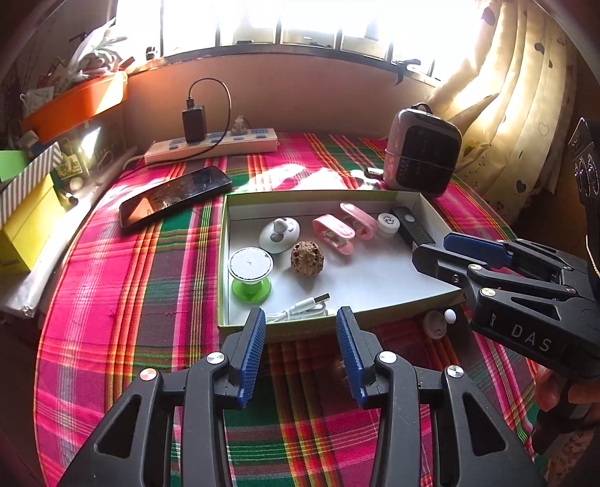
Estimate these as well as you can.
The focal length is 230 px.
With x increasing rightward in the image, would sorting the list [the walnut located at (307, 256), the dark phone located at (186, 190)] by descending x leave it unchanged? Return JSON. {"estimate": "yes"}
If a sheet slid horizontally across the camera's lens and covered the walnut located at (307, 256) before the dark phone located at (186, 190), which side did it come in from, left or right? Return JSON. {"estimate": "right"}
If you stood in front of the camera looking at it, would the plaid cloth located at (134, 301) be on your left? Return JSON. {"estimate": "no"}
Sorting the image centre and the plaid cloth located at (134, 301) by x ascending, which comes first, the centre or the object? Return JSON. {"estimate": "the object"}
